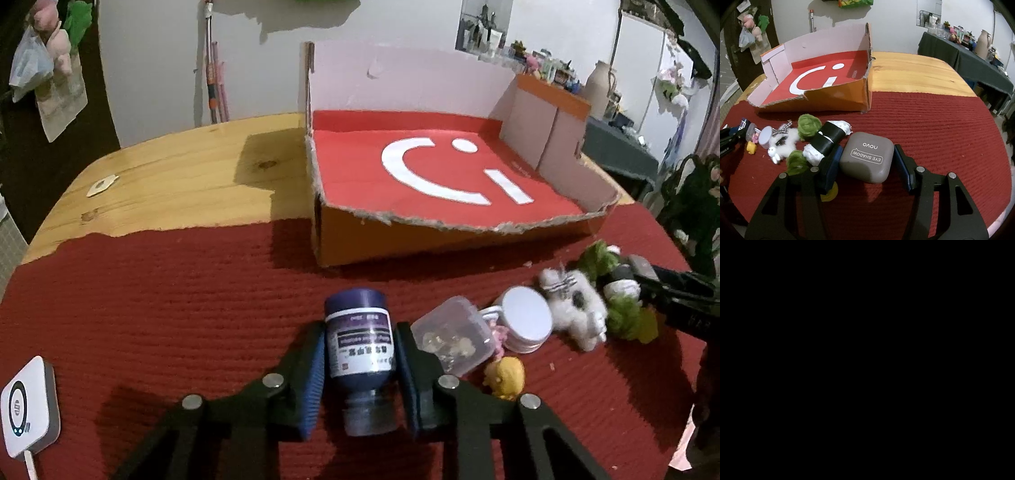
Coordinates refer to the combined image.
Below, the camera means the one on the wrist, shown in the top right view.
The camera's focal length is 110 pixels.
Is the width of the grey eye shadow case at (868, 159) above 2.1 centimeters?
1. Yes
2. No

1

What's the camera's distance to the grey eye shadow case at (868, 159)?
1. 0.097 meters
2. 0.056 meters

1

